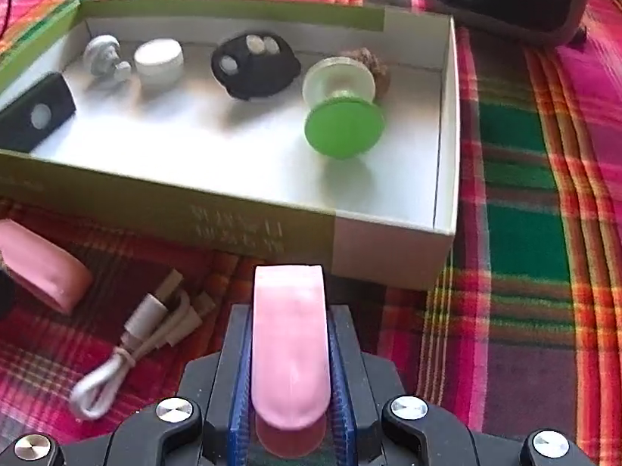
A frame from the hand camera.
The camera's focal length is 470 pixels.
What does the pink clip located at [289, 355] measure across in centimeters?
The real width of the pink clip located at [289, 355] is roughly 1.7 centimetres.

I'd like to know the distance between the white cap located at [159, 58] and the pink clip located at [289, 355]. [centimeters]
The Euclidean distance from the white cap located at [159, 58] to the pink clip located at [289, 355] measures 19.4 centimetres.

